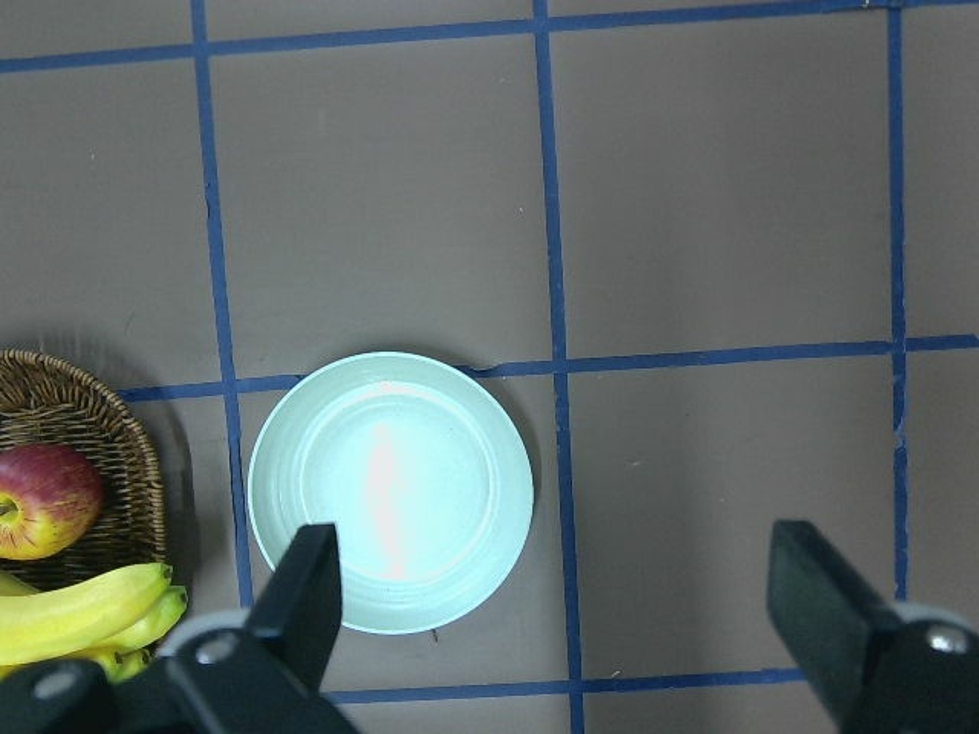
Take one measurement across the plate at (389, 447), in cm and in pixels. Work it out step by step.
Physical span ≈ 19.8 cm
Opposite edges: (280, 400), (503, 577)
Span in the image = √((503 − 280)² + (577 − 400)²) = 285 px
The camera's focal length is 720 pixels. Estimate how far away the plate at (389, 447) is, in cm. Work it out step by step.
Depth = focal length × physical span / span in the image = 720 × 19.8 / 285 = 50.0 cm
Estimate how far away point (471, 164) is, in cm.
50.2
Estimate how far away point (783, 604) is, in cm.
13.7
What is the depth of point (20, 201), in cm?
50.9
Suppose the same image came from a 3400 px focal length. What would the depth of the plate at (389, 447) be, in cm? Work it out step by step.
Depth = focal length × physical span / span in the image = 3400 × 19.8 / 285 = 236.2 cm
